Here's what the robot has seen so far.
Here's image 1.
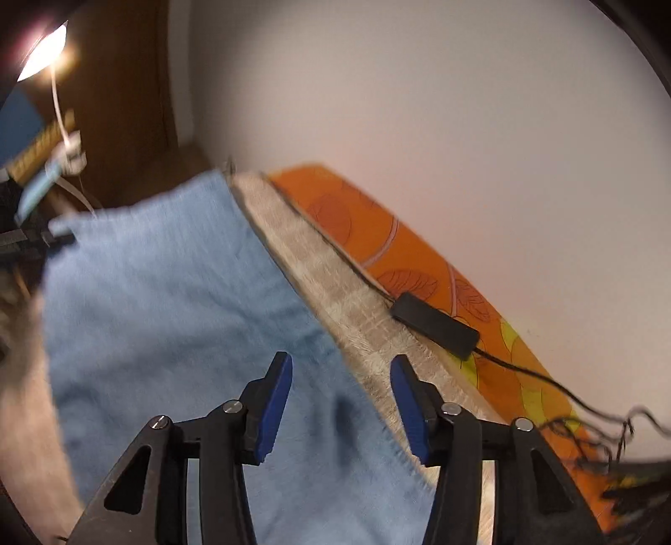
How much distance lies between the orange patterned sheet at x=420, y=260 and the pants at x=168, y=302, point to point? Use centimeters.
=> 23
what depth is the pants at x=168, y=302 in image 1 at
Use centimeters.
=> 16
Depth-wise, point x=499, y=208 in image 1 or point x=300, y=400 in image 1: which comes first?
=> point x=300, y=400 in image 1
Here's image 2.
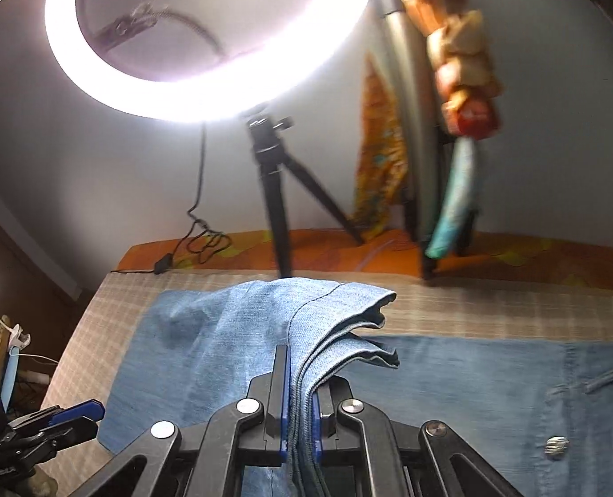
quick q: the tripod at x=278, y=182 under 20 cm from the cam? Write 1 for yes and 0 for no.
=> 0
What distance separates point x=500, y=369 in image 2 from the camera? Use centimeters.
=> 19
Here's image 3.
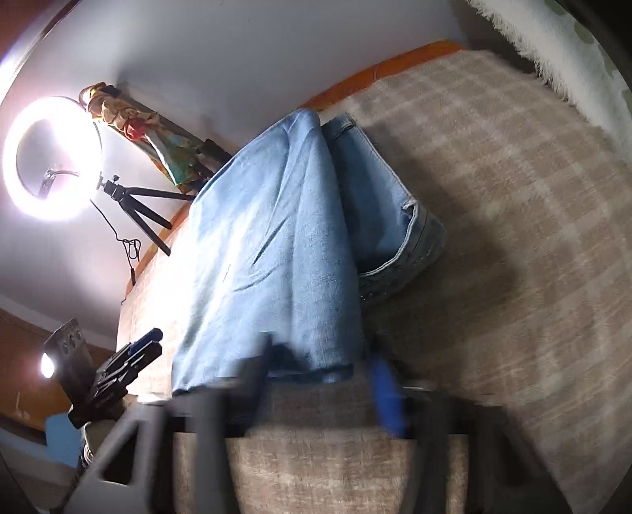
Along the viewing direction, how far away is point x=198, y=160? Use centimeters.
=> 35
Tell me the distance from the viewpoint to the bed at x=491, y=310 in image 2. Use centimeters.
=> 23
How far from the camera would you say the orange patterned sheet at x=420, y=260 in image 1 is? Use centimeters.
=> 25
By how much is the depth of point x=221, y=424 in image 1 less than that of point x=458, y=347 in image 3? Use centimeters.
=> 4
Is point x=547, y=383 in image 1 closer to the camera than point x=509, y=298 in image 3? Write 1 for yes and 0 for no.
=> 0
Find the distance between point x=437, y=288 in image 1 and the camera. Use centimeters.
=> 23
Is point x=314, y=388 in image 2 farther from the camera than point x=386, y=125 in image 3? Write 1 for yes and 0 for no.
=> 0
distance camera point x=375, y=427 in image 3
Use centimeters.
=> 12
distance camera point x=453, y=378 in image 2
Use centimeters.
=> 20
